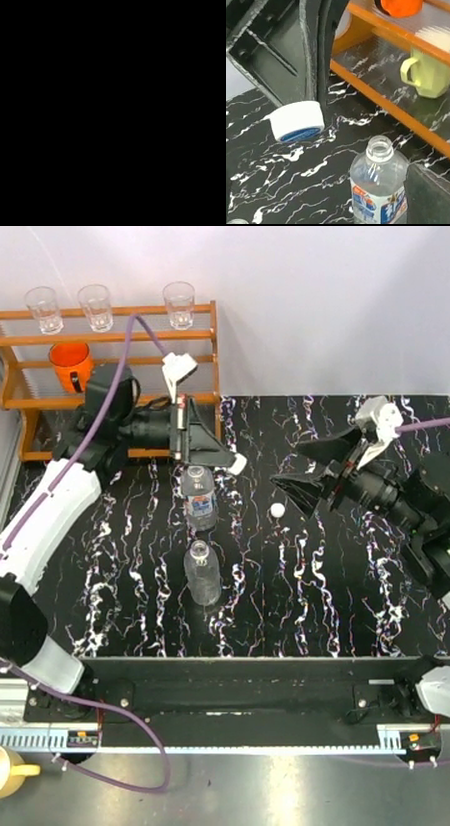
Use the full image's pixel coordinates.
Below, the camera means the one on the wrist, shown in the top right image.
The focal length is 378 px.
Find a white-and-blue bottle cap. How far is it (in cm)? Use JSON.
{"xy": [296, 123], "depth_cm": 20.9}
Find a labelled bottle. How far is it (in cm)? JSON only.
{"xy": [379, 199], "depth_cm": 44.2}
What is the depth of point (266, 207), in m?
0.616
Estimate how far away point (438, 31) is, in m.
0.667
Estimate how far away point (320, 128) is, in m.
0.217
